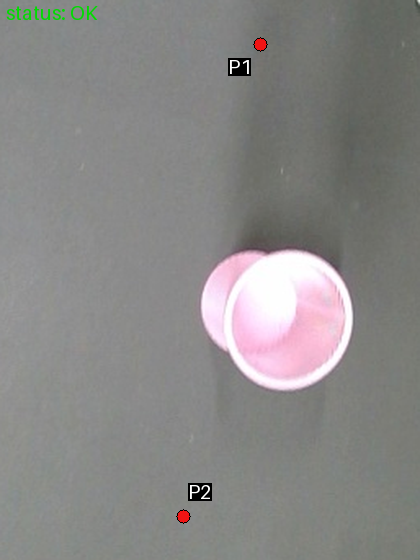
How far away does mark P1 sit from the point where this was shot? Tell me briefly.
Mark P1 appears at a camera distance of 497 millimeters.
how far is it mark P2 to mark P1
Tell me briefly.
Between mark P2 and mark P1, the distance is 380 millimeters.
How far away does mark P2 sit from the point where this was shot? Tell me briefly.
Mark P2 is at a depth of 515 millimeters.
